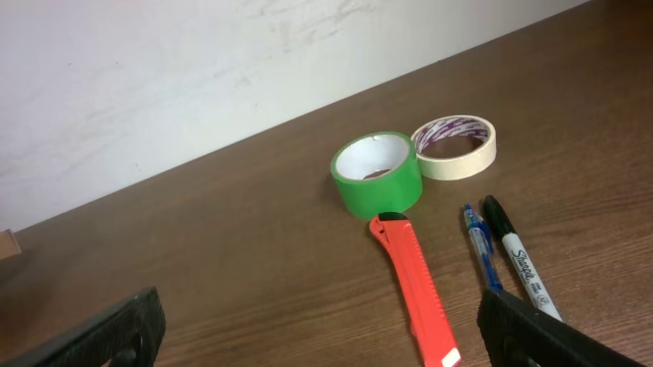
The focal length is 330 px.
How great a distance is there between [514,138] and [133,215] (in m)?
0.570

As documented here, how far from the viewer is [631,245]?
0.767ft

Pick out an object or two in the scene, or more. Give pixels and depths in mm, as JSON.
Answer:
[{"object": "blue pen", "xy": [480, 245], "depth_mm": 269}, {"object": "orange cutter", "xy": [417, 285], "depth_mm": 259}, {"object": "cream tape roll", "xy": [459, 157], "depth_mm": 333}, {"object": "black marker", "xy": [515, 256], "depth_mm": 246}, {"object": "green tape roll", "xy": [383, 192], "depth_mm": 319}]

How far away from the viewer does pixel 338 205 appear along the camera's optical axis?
38.2 centimetres

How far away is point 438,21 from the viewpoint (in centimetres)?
56.3

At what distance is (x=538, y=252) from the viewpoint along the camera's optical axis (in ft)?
0.833

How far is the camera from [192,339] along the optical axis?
305mm

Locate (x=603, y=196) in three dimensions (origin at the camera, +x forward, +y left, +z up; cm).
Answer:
(27.1, -23.2, -1.2)

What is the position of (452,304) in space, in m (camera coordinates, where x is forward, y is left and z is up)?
(0.246, -0.096, -0.091)

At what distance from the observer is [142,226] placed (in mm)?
509

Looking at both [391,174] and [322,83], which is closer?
[391,174]

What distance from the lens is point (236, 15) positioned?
1.697 ft

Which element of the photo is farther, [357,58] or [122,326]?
[357,58]

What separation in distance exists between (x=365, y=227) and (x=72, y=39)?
53.4 centimetres

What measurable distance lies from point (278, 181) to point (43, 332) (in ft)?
1.095

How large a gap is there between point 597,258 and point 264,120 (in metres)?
0.523

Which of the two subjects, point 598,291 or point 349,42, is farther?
point 349,42

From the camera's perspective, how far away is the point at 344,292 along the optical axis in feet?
0.946
